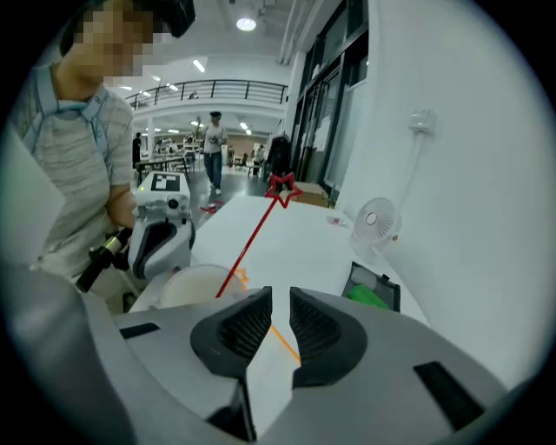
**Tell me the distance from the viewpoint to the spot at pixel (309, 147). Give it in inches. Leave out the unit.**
80.5

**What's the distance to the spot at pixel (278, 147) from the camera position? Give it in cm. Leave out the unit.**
273.1

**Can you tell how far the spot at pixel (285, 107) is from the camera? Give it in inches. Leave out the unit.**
127.0

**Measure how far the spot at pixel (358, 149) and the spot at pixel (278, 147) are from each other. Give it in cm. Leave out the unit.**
257.3

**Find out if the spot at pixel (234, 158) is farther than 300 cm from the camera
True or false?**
true

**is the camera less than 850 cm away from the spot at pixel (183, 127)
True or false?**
true

